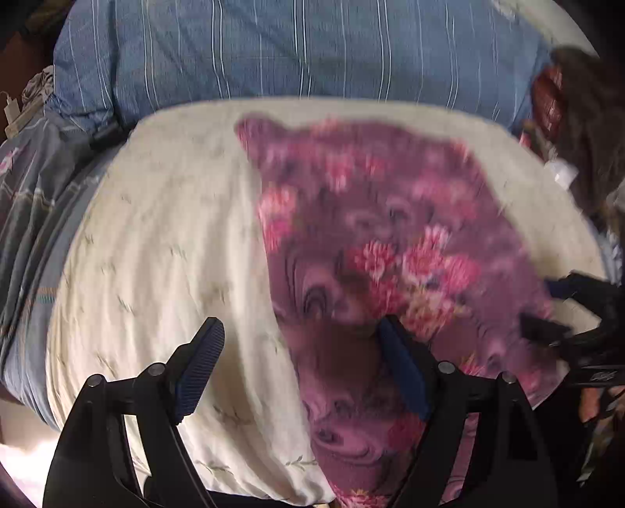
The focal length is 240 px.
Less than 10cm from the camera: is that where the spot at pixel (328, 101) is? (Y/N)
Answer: N
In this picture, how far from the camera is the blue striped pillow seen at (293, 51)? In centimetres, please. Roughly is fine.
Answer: 32cm
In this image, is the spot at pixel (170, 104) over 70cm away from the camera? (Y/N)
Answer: N
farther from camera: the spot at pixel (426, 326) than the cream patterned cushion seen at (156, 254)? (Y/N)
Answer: N
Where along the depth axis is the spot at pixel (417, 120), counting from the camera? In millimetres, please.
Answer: 314mm
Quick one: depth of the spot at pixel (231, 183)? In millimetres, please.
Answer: 189mm
